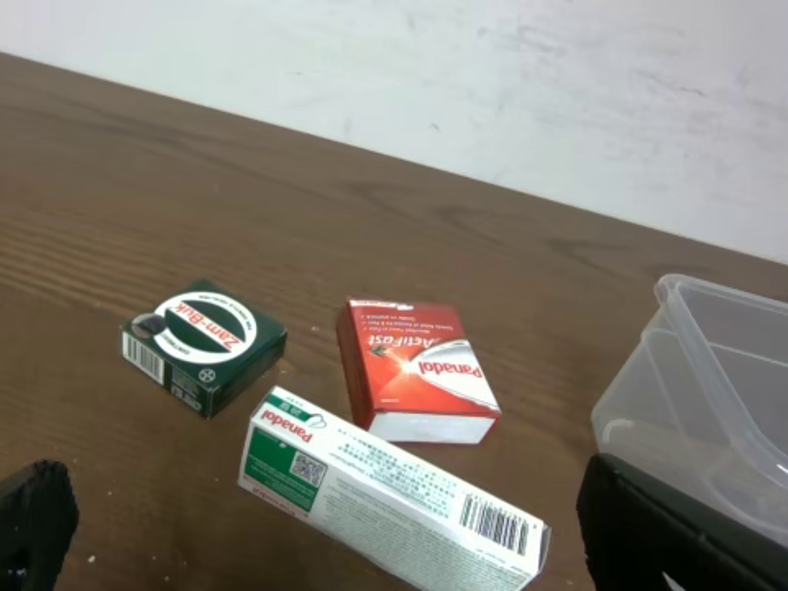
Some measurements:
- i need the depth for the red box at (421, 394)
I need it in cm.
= 28
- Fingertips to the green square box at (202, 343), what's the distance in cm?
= 19
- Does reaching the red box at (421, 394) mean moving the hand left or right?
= right
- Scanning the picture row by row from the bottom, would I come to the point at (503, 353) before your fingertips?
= no
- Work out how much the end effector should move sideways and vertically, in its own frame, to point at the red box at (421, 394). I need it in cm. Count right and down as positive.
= [6, 10]
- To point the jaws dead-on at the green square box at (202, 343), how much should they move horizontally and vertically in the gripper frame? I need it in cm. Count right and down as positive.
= [-6, 7]
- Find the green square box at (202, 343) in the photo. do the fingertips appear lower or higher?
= lower
